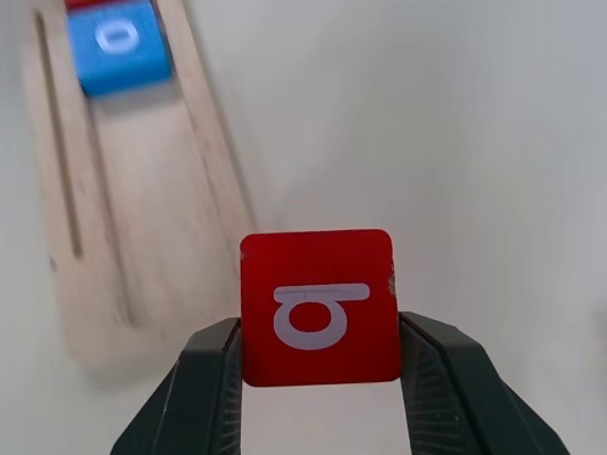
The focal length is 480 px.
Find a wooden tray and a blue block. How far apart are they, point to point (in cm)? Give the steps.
Wooden tray: pixel (150, 219), depth ≈ 16.6 cm
Blue block: pixel (121, 51), depth ≈ 17.3 cm
Gap in the image plane ≈ 6.4 cm
Depth gap = 17.3 − 16.6 = 0.7 cm
Total distance = √(gap in the image plane² + depth gap²) = √(6.4² + 0.7²) = 6.4 cm
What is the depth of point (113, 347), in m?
0.152
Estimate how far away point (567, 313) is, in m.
0.162
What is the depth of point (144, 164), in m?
0.173
